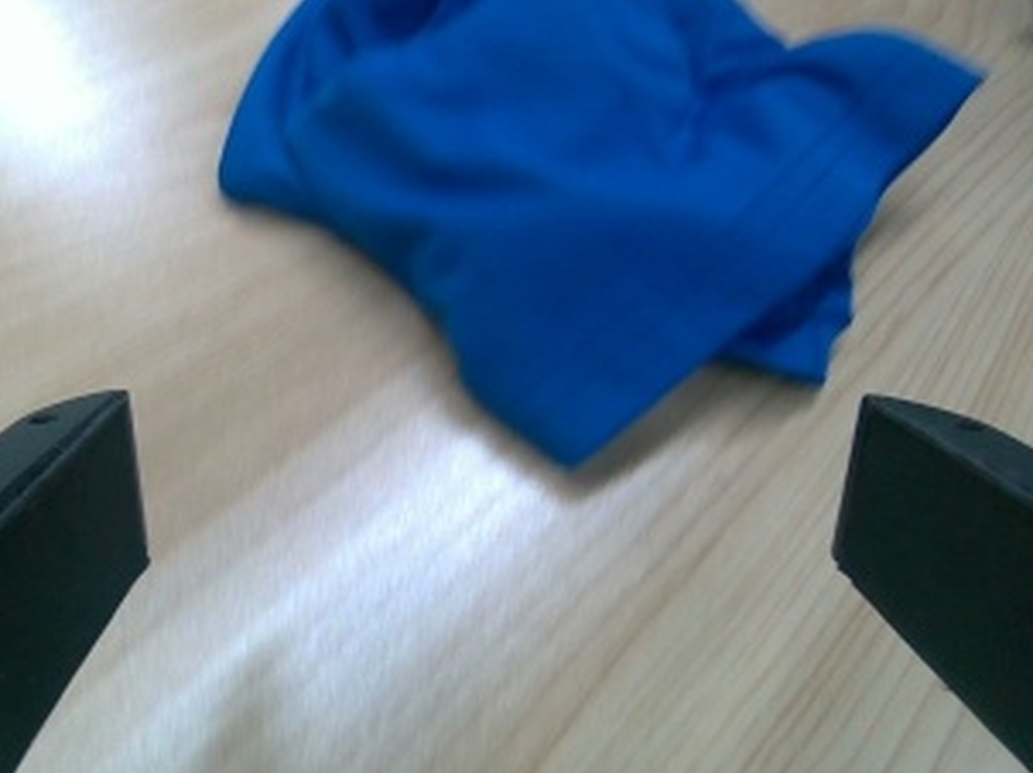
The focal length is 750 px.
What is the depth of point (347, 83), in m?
0.179
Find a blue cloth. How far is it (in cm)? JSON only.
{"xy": [603, 165], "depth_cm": 17.0}
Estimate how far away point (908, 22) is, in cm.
26.6
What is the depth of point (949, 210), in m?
0.209
